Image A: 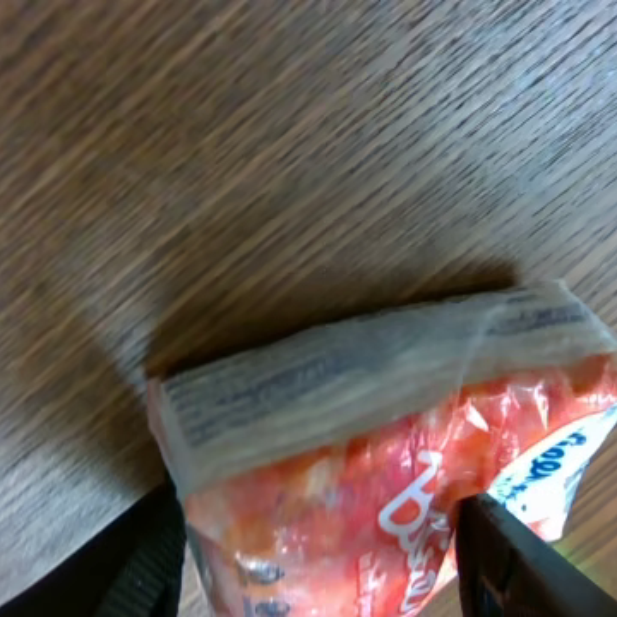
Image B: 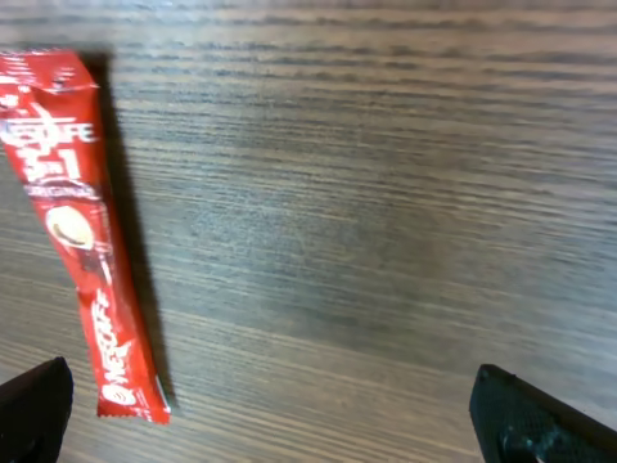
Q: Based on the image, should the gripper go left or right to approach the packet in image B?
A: left
